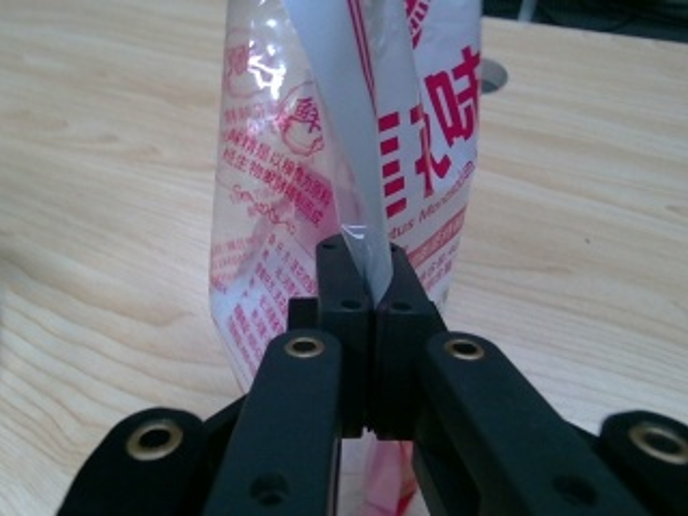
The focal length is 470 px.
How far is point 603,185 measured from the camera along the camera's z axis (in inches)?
10.56

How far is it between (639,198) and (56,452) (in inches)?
12.29

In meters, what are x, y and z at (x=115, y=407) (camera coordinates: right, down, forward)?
(-0.102, 0.067, 0.202)

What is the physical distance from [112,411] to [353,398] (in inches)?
6.39

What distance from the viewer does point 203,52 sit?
1.245 feet

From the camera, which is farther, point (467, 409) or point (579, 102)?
point (579, 102)

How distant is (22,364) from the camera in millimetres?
216

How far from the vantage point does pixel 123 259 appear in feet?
0.828

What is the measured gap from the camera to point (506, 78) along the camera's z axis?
0.334 meters

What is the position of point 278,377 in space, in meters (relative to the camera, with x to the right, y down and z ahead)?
(-0.009, 0.017, 0.066)

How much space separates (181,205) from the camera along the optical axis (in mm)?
275

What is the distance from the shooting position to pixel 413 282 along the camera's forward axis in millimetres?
91

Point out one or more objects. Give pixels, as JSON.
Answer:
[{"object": "pink-and-white printed bag", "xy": [334, 173]}]

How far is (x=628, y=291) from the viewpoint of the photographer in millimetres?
227

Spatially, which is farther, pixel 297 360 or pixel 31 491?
pixel 31 491

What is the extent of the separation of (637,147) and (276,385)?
0.980 ft

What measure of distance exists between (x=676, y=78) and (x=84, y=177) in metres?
0.397

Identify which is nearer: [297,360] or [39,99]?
[297,360]
